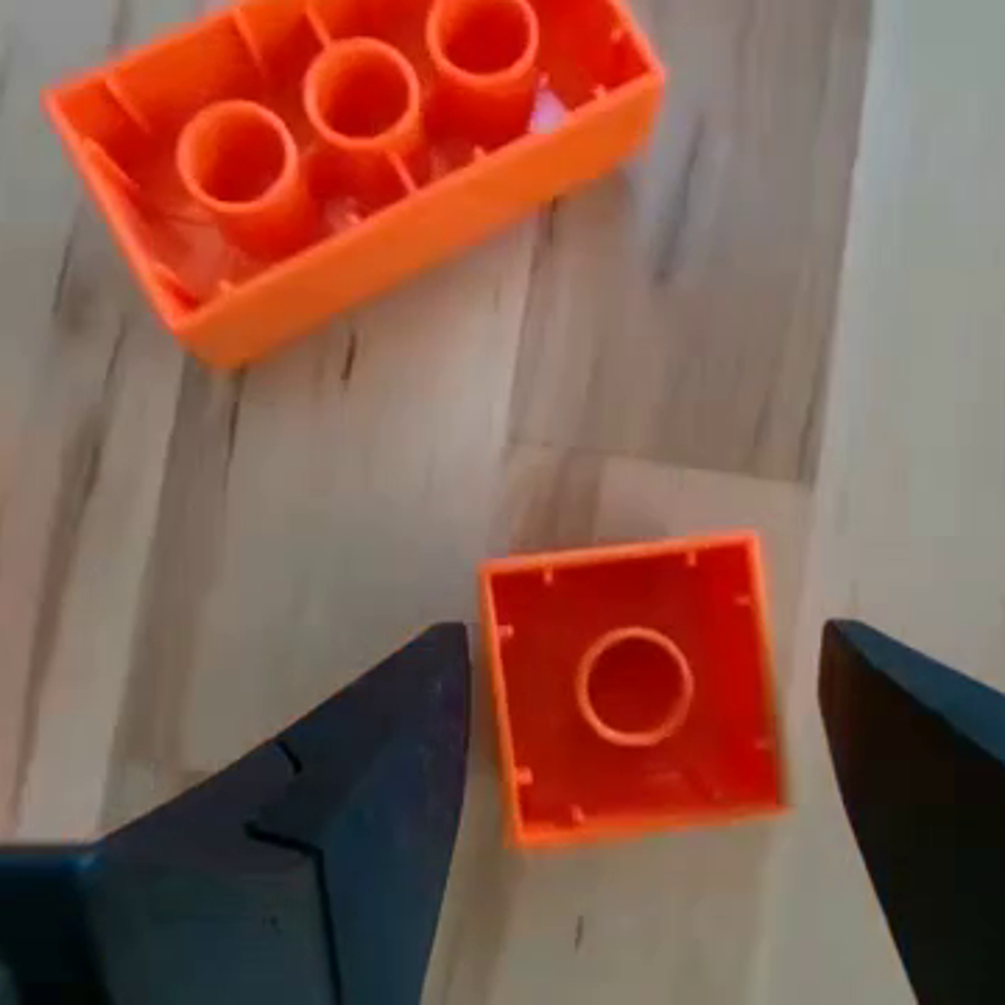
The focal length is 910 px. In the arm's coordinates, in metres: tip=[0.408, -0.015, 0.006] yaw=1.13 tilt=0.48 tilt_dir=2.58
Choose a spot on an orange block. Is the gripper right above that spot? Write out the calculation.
Orange block: at (623, 626)
Going straight down, the gripper lands at: (649, 656)
Error right in the picture ≈ -0.003 m
Error up in the picture ≈ 0.003 m
Picture right, in the arm's axes = (cos(yaw), sin(yaw)) = (cos(1.13), sin(1.13)) = (0.427, 0.904)
Picture up, in the arm's axes = (-sin(yaw), cos(yaw)) = (-0.904, 0.427)
Move = error right × picture right + error up × picture up = -0.003 × (0.427, 0.904) + 0.003 × (-0.904, 0.427) = (-0.004, -0.001) m
Target = tip + move = (0.408, -0.015) + (-0.004, -0.001) = (0.404, -0.016) m
Length of the move = √((-0.004)² + (-0.001)²) = 0.004 m
Lined up (within 0.02 m)? 0.004 < 0.02, so yes
